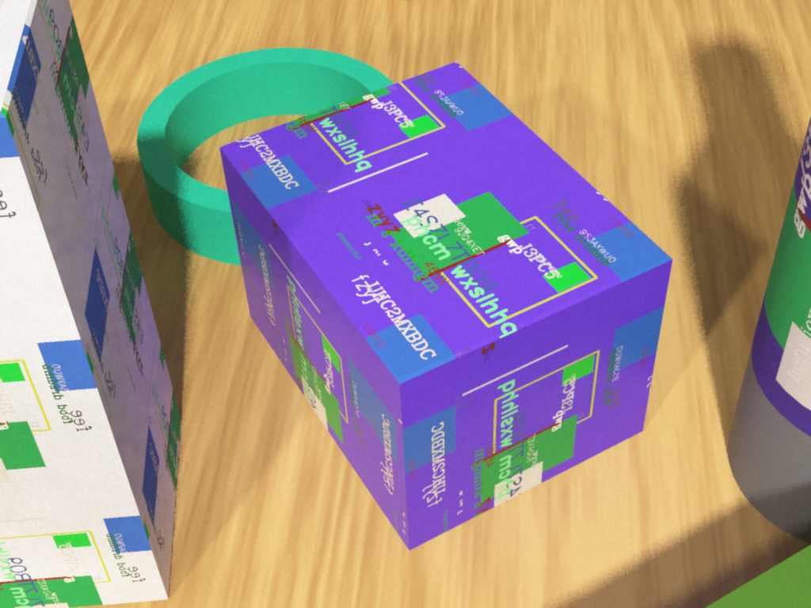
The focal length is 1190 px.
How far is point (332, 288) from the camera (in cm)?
29.1
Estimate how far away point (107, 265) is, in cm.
26.9
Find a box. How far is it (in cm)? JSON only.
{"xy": [445, 294], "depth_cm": 28.8}
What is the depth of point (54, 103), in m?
0.233
